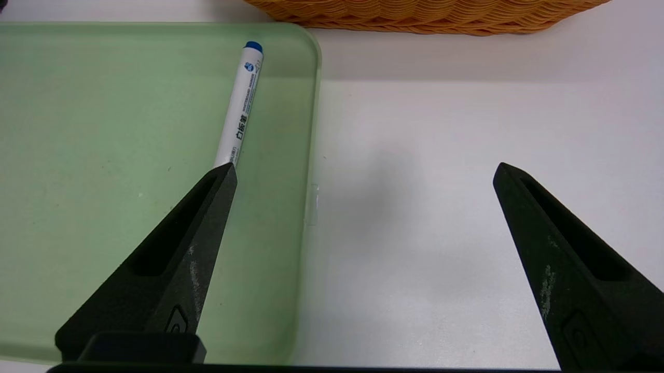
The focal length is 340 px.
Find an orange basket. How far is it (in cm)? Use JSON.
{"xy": [475, 17], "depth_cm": 24.3}
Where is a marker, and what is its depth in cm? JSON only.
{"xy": [240, 101], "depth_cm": 26.0}
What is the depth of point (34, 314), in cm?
25.2
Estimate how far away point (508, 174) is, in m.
0.116
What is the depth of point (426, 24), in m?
0.263
